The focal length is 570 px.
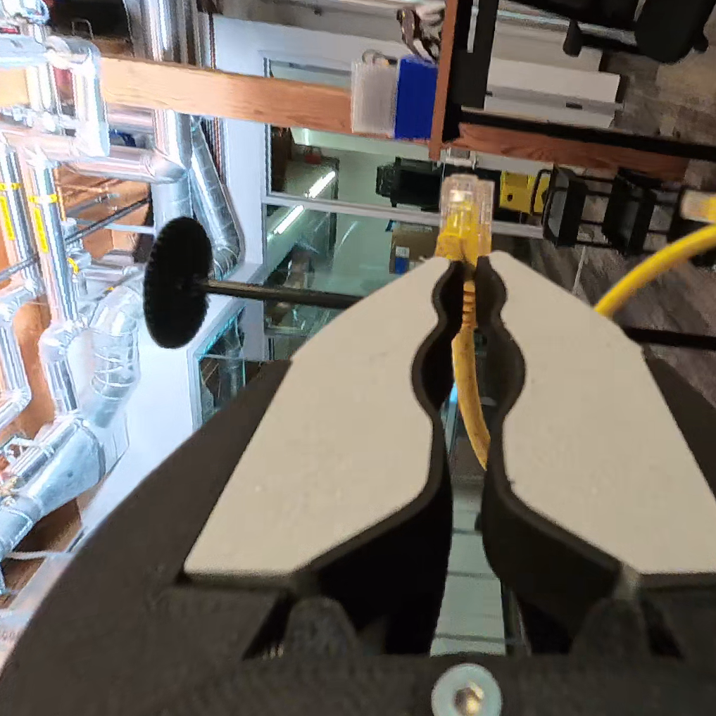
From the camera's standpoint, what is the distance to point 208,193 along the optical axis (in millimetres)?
3695

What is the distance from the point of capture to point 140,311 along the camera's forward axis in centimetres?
319.3

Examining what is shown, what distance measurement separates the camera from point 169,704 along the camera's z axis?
0.06m

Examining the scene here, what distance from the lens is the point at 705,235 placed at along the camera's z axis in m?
0.17

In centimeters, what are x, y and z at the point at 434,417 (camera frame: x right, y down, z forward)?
(1.3, 0.8, 8.5)

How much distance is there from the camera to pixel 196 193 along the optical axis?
371.5 cm

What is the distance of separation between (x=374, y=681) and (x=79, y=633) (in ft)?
0.10

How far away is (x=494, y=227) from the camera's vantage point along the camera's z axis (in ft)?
13.19

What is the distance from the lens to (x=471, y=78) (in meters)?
1.44

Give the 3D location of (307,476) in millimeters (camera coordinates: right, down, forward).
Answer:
(-5, 15, 78)

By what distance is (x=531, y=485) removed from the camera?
7.1 cm

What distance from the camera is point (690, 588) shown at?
0.190 feet

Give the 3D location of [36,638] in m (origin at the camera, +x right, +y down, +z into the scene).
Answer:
(-0.030, 0.027, 0.068)
